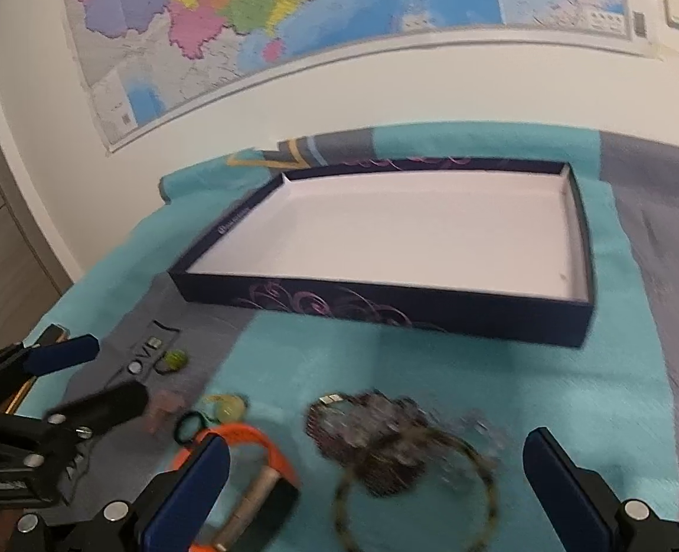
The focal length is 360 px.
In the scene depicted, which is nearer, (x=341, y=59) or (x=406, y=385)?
(x=406, y=385)

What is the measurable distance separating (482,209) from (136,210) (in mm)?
778

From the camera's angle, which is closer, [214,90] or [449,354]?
[449,354]

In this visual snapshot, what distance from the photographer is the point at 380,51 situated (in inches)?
14.00

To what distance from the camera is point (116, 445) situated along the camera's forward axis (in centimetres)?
18.3

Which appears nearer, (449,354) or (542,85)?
(449,354)

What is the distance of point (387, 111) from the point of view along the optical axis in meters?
0.398

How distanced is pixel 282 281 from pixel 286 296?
0.013 meters

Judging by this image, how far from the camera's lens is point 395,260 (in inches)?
9.82

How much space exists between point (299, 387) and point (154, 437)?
0.099m

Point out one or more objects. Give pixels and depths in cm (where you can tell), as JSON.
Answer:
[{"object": "orange-strapped watch", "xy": [249, 494], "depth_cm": 11.8}, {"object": "map", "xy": [313, 2]}, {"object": "tortoiseshell bangle", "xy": [413, 510]}, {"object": "purple bead bracelet", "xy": [372, 432]}]

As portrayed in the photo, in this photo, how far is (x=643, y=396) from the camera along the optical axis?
0.380ft

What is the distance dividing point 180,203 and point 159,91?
0.694 ft

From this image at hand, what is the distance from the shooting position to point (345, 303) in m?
0.205

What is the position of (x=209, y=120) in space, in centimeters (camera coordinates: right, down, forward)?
(-20.8, -25.2, 51.6)

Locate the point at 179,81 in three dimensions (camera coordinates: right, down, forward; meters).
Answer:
(-0.263, -0.324, 0.489)

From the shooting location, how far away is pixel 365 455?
13.0cm

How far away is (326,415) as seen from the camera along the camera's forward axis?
0.162 m
